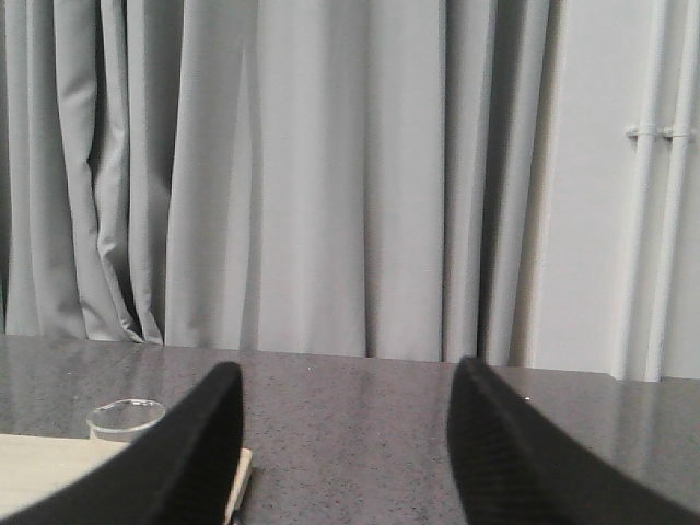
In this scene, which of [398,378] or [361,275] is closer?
[398,378]

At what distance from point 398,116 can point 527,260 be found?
28.3 centimetres

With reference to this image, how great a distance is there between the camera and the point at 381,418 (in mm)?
575

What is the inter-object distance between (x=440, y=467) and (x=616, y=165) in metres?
0.51

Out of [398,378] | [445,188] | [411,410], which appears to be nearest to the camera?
[411,410]

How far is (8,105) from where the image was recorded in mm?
732

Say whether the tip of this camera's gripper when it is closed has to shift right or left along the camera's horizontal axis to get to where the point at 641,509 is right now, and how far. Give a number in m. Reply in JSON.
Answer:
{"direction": "right", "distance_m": 0.033}

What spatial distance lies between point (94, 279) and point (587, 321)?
70.8cm

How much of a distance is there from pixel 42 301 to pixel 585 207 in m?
0.78

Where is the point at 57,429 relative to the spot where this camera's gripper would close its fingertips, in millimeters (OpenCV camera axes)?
(-279, 136, 391)

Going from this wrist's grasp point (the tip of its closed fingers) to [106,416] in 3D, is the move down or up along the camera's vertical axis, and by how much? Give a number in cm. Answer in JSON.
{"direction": "down", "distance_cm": 8.1}

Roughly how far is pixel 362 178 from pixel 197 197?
0.24 m

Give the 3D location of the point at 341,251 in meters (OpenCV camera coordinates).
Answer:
(-0.018, 0.000, 0.767)

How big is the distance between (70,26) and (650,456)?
849 mm

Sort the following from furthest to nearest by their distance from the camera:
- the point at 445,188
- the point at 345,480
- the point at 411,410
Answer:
the point at 445,188 > the point at 411,410 > the point at 345,480

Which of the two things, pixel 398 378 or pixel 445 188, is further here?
pixel 445 188

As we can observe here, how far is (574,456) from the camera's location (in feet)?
0.25

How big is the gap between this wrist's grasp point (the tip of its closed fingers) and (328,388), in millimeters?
553

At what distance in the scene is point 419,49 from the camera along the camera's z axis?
2.423 feet

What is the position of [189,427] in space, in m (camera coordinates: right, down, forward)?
(-0.026, 0.028, 0.084)

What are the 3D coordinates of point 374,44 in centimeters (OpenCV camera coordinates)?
(2.9, -29.5, 76.6)

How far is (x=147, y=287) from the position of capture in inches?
29.93

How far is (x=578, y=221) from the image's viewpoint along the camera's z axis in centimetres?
76.4

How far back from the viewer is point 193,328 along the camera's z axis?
0.78 metres

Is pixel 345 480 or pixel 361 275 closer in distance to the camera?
pixel 345 480

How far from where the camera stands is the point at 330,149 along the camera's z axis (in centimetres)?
74.4

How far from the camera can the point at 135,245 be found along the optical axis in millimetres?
749
